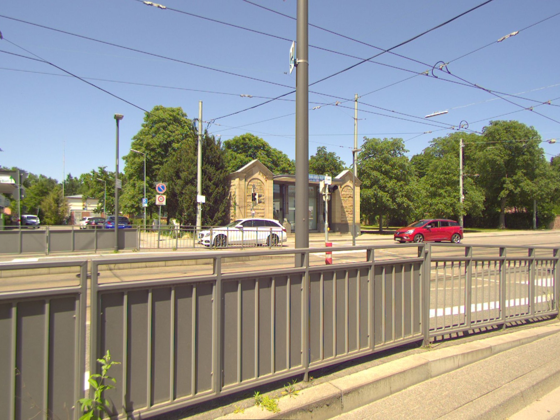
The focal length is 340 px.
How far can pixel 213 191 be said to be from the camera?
77.3 ft

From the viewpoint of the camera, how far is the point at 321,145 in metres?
42.2

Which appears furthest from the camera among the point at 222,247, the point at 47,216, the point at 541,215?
the point at 47,216

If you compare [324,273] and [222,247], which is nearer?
[324,273]

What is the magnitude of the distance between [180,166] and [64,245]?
13536mm

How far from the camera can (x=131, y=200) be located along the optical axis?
34935mm

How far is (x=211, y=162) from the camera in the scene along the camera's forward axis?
24.1 meters

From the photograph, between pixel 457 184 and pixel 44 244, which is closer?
pixel 44 244

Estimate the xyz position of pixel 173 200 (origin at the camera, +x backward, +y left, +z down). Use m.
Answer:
(-24.49, 7.73, -0.67)

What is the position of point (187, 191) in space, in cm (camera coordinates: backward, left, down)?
(-2259, 617, -117)

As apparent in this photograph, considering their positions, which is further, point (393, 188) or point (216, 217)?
point (393, 188)

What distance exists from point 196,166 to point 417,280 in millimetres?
17827

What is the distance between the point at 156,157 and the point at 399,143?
24996 mm

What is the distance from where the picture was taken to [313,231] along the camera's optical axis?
1088 inches

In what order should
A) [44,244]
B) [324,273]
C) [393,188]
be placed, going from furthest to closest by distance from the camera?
[393,188] > [44,244] > [324,273]

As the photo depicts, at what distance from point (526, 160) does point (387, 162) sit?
946 inches

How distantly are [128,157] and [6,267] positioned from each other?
30.7 meters

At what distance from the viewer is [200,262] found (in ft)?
35.9

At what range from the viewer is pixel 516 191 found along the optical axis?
45.6 metres

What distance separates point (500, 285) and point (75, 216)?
70.4 m

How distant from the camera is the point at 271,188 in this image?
31263 mm

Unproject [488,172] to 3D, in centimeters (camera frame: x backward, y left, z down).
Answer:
(-4742, -2756, -483)

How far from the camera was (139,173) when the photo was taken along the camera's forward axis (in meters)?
36.6
